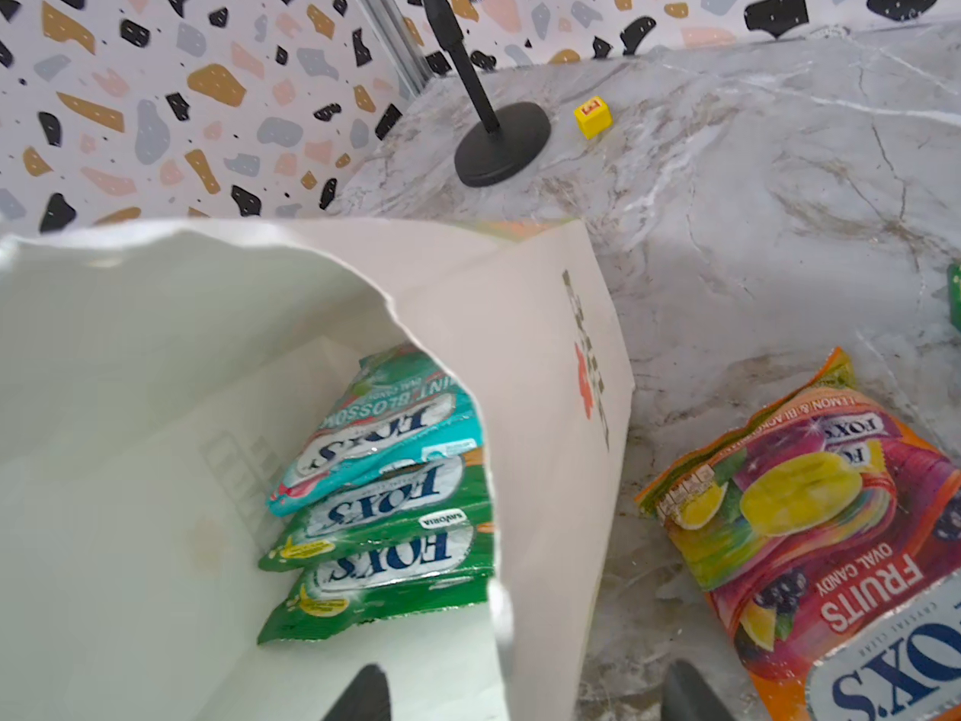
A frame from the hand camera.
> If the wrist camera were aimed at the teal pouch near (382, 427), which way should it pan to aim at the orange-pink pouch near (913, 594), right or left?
Right.
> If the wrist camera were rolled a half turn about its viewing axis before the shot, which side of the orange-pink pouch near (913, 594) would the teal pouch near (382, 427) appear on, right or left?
Right.
